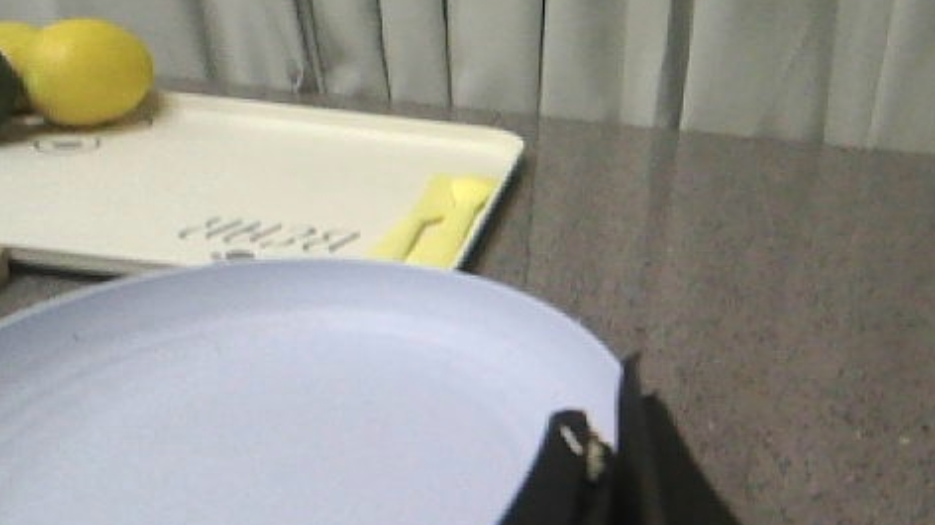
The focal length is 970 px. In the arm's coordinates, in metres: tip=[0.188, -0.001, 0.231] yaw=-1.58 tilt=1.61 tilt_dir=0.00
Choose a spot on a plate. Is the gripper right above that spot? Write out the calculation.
Plate: at (238, 468)
Spot straight below the gripper: below the picture
Offset right in the picture ≈ -0.114 m
Offset up in the picture ≈ 0.174 m
Picture right, in the arm's axes = (cos(yaw), sin(yaw)) = (cos(-1.58), sin(-1.58)) = (-0.009, -1.000)
Picture up, in the arm's axes = (-sin(yaw), cos(yaw)) = (1.000, -0.009)
Move = offset right × picture right + offset up × picture up = -0.114 × (-0.009, -1.000) + 0.174 × (1.000, -0.009) = (0.175, 0.112) m
Goal = tip + move = (0.188, -0.001) + (0.175, 0.112) = (0.363, 0.111) m
Length of the move = √(0.175² + 0.112²) = 0.208 m
Lined up (within 0.02 m)? 0.208 ≥ 0.02, so no
